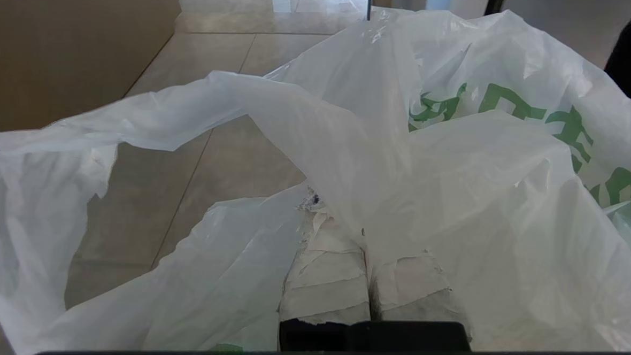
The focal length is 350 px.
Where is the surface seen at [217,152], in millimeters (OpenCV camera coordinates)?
(-310, -81, 1109)

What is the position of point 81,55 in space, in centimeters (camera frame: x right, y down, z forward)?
(-74.9, -39.2, 111.5)

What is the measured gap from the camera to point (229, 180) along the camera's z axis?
1.02 m

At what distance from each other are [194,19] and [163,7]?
0.22 m

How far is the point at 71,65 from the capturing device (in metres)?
1.08

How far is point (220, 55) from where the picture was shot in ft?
5.05

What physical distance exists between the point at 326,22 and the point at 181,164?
110.3 centimetres

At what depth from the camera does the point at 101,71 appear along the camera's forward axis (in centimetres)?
120.4

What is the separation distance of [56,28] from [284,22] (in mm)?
1013

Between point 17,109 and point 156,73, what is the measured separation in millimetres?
612

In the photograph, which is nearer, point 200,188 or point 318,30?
point 200,188

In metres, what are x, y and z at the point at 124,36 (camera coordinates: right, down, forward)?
(-0.728, -0.539, 1.323)

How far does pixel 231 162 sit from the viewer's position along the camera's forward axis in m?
1.08

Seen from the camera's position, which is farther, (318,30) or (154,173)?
(318,30)

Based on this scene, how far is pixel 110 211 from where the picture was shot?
0.96m

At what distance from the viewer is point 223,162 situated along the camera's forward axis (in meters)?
1.08

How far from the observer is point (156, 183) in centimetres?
102.6

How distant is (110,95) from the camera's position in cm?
125.5

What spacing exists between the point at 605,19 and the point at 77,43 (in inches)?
58.82

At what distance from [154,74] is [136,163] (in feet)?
1.77
